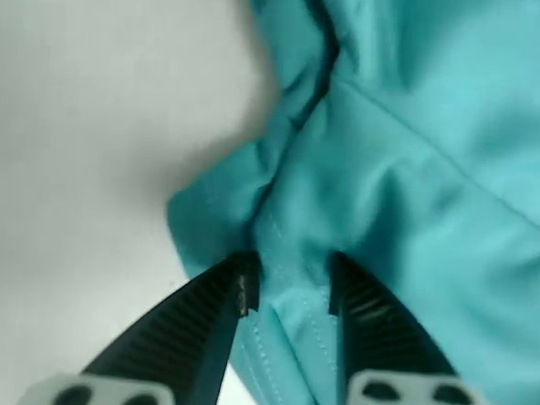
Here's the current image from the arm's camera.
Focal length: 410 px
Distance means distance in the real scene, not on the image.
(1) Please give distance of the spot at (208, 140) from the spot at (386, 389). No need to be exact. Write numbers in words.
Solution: Seven centimetres.
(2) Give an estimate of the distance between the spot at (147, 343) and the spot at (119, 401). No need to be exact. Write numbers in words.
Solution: Two centimetres.
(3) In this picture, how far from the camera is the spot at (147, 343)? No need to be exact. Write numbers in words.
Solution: Nine centimetres.
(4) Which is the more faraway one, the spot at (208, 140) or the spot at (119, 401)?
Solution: The spot at (208, 140).
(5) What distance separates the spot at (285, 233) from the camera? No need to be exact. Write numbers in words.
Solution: Twelve centimetres.
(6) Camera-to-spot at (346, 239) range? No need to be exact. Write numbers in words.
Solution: Twelve centimetres.
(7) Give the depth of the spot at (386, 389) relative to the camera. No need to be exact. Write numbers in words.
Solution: Seven centimetres.
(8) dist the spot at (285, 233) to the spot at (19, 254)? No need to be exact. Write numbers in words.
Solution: Eight centimetres.
